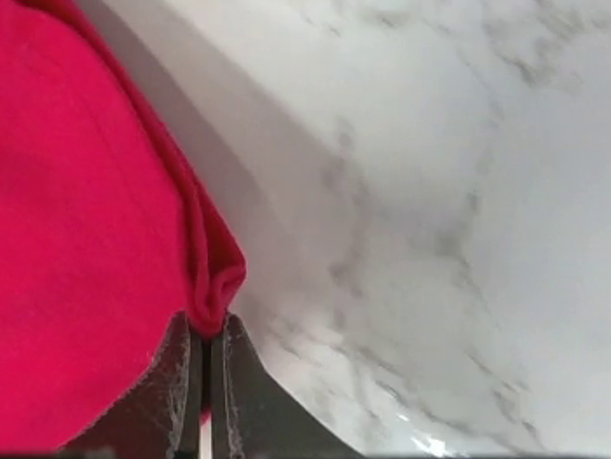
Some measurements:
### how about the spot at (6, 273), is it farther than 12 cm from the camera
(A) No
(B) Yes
B

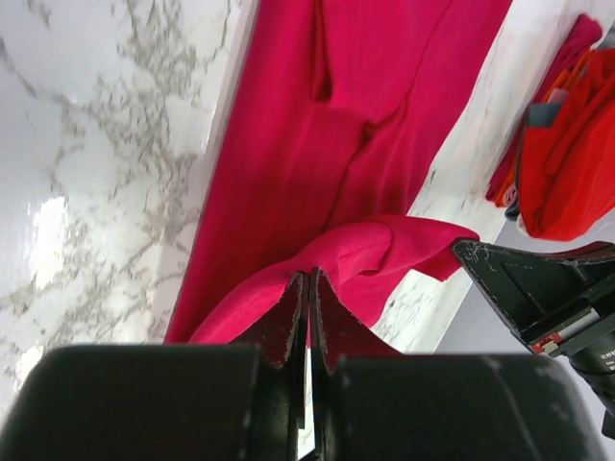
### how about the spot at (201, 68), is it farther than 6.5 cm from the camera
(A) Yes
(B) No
A

